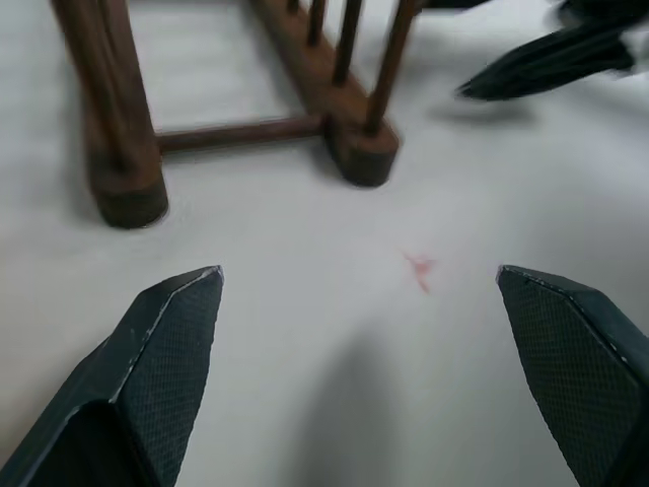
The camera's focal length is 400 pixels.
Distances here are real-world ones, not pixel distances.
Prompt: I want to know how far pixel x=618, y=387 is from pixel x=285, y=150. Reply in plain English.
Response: The distance from pixel x=618, y=387 to pixel x=285, y=150 is 14.1 cm.

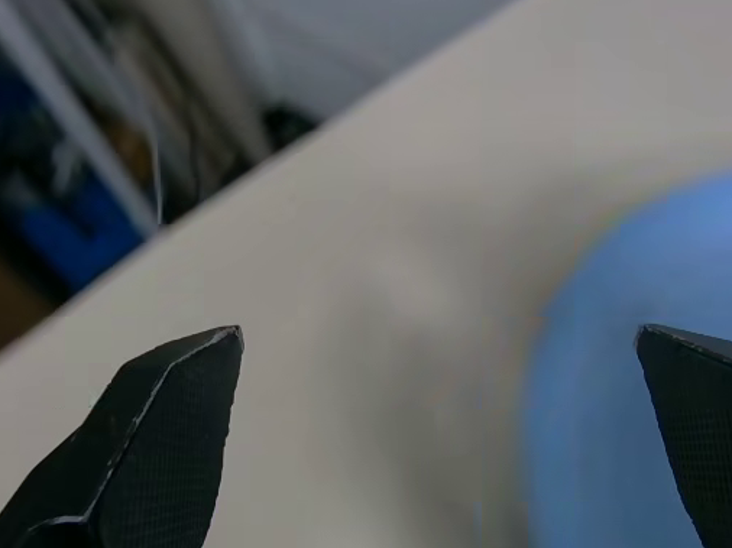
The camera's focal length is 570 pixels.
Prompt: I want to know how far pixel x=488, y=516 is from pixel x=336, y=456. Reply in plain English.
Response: The distance from pixel x=488, y=516 to pixel x=336, y=456 is 4.1 cm.

